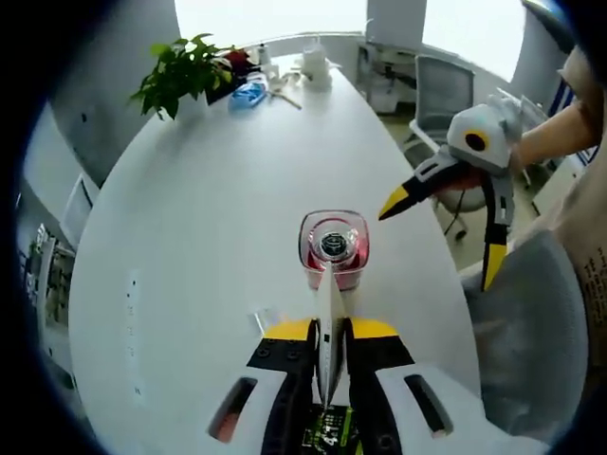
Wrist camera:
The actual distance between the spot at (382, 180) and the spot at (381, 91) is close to 1764 mm.
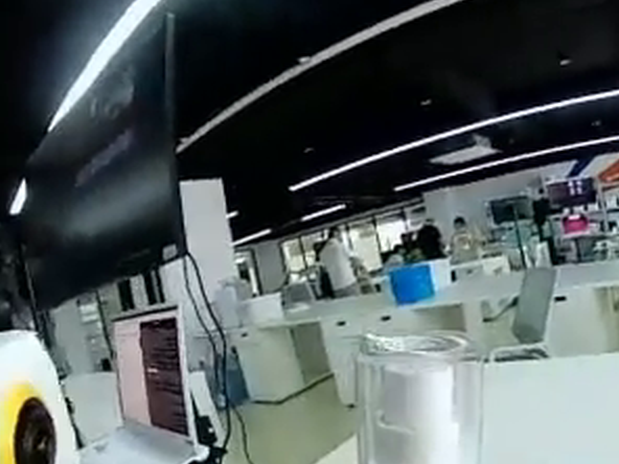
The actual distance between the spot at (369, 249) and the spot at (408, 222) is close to 593 mm.
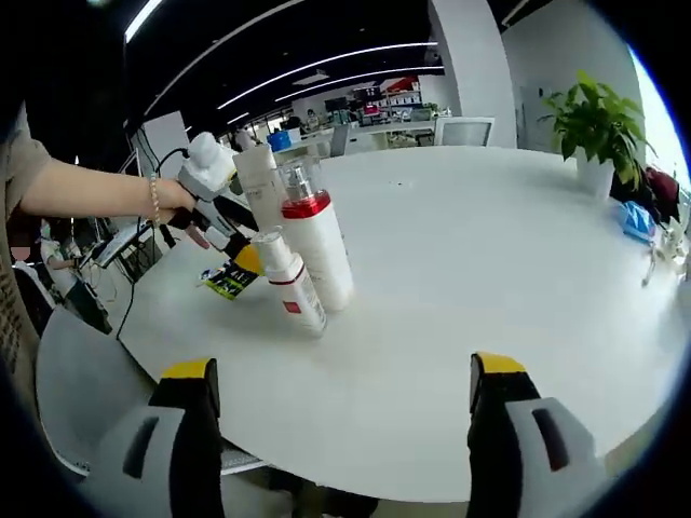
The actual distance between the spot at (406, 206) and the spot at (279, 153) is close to 2601 mm.
